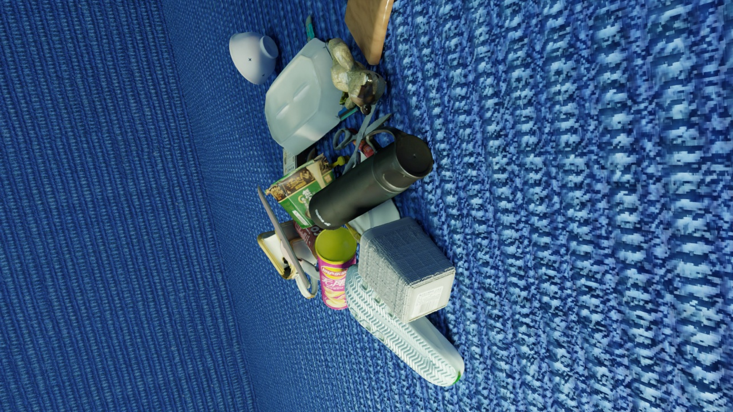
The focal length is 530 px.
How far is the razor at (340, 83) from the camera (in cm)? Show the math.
Edge pixels: (337, 37), (350, 114)
True span across the line of sight: about 12.7 cm
Apparent span = sqrt((350 - 337)^2 + (114 - 37)^2) = 78 px
Distance from the camera = focal length * true span / apparent span = 530 * 12.7 / 78 = 86.3 cm
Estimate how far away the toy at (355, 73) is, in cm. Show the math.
Edge pixels: (327, 42), (382, 94)
True span across the line of sight: about 11.1 cm
Apparent span = sqrt((382 - 327)^2 + (94 - 42)^2) = 76 px
Distance from the camera = focal length * true span / apparent span = 530 * 11.1 / 76 = 77.4 cm
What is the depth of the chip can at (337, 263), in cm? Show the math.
Edge pixels: (338, 228), (338, 309)
True span across the line of sight: about 15.1 cm
Apparent span = 309 - 228 = 81 px
Distance from the camera = focal length * true span / apparent span = 530 * 15.1 / 81 = 98.8 cm
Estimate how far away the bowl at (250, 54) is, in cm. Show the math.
Edge pixels: (253, 32), (253, 84)
True span across the line of sight: about 11.2 cm
Apparent span = 84 - 32 = 52 px
Distance from the camera = focal length * true span / apparent span = 530 * 11.2 / 52 = 114.2 cm
